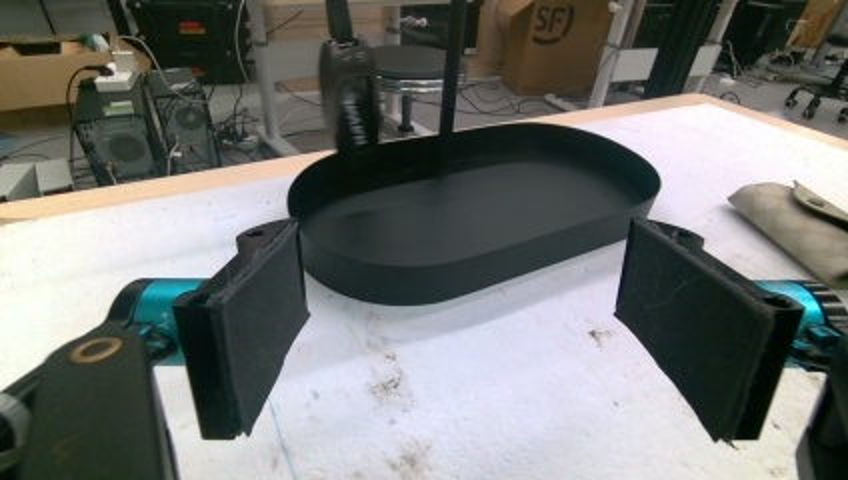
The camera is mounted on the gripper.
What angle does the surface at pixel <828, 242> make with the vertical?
about 71°
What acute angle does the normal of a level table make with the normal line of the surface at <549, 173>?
about 3°
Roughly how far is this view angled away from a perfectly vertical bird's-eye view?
about 56°
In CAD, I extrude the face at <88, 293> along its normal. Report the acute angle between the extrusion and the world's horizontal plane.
about 90°
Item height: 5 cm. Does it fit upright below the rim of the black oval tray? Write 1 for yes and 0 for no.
0
